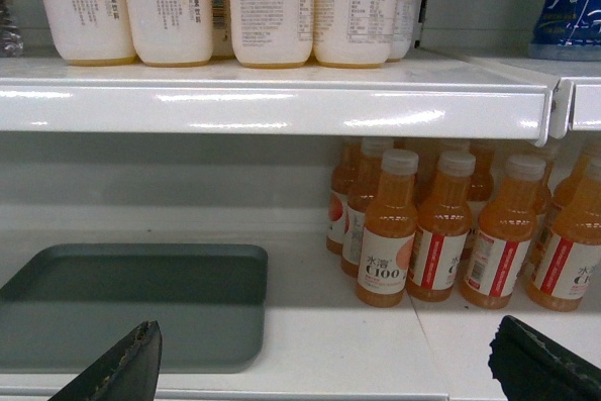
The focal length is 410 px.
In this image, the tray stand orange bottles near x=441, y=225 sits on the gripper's right.
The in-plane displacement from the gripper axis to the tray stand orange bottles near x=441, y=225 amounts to 173 mm right and 158 mm down.
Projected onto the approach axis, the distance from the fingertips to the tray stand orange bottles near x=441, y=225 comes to 356 mm.
